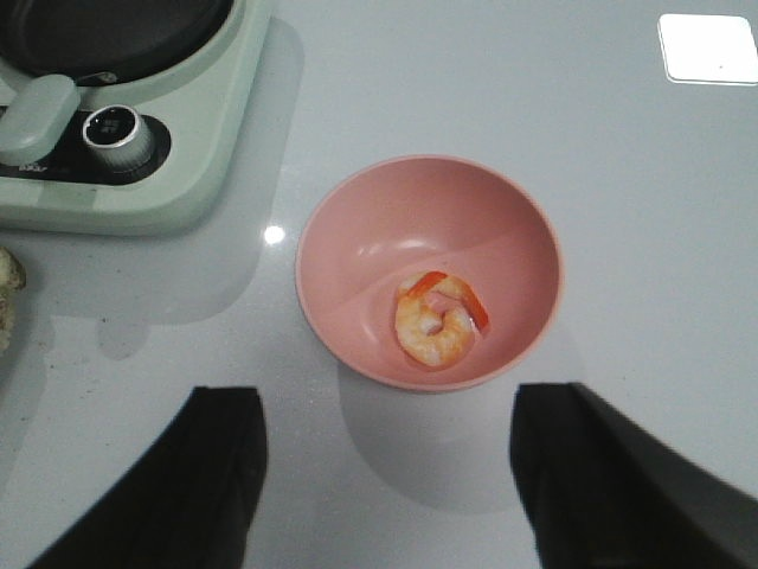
Question: Is a gripper opening of 24 mm too small to fit around the shrimp at x=435, y=338? (Y/N)
Answer: Y

Question: On screen, must the shrimp at x=435, y=338 move down or up to reach the salmon-pink bowl at x=409, y=216?
Answer: up

